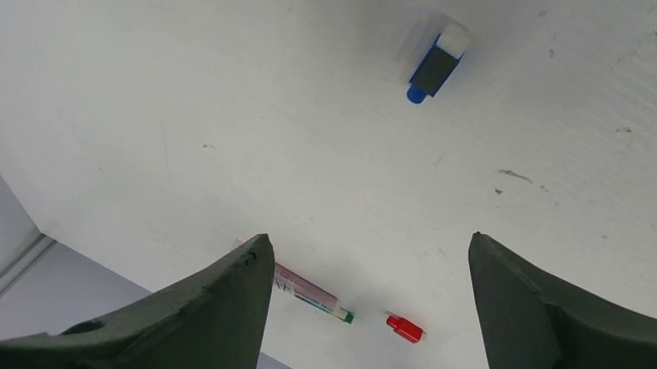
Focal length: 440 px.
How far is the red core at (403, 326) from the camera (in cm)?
41.6
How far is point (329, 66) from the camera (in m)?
0.23
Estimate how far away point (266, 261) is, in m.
0.14
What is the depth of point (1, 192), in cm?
60.2
